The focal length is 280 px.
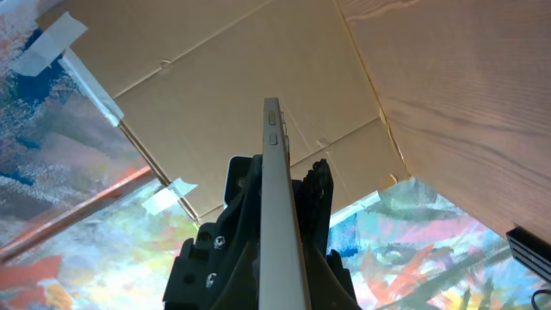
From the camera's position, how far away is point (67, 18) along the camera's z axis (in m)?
0.603

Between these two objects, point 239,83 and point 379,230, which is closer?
point 239,83

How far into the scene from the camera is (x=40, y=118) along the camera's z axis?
0.664 meters

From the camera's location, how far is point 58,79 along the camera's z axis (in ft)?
2.101

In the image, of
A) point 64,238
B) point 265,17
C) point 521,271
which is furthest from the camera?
point 521,271

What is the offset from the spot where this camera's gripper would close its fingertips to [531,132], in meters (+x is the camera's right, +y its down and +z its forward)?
(0.302, -0.060, 0.228)

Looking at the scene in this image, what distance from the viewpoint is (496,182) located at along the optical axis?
438mm

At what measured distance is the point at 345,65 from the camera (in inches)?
27.36

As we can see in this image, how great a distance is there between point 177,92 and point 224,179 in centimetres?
25.2

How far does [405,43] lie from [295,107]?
306mm

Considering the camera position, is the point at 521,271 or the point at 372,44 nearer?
the point at 372,44

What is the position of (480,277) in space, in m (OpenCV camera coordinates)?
(0.737, 0.441, 0.981)

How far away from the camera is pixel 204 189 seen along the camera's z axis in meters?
0.760

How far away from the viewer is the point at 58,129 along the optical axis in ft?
2.217

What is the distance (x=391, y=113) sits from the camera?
0.692 metres

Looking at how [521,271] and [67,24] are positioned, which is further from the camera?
[521,271]

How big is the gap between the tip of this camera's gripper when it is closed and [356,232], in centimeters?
86.2

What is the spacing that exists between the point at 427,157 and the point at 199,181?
0.564 metres

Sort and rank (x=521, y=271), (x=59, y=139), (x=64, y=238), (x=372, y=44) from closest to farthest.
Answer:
(x=372, y=44), (x=59, y=139), (x=64, y=238), (x=521, y=271)

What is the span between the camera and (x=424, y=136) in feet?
1.946

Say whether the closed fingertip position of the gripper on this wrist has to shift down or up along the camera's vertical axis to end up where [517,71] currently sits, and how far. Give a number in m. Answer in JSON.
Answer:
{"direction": "up", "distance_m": 0.123}

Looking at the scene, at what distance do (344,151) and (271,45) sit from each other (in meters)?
0.344

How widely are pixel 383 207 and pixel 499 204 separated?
1.358ft

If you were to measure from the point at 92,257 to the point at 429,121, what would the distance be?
93.0 cm

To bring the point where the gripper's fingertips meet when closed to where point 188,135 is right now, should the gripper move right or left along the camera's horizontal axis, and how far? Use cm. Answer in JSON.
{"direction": "left", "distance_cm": 21.3}

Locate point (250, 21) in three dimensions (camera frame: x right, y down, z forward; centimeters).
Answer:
(-5.0, -30.2, 63.9)

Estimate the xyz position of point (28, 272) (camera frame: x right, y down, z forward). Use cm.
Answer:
(-69.4, 33.9, 78.8)
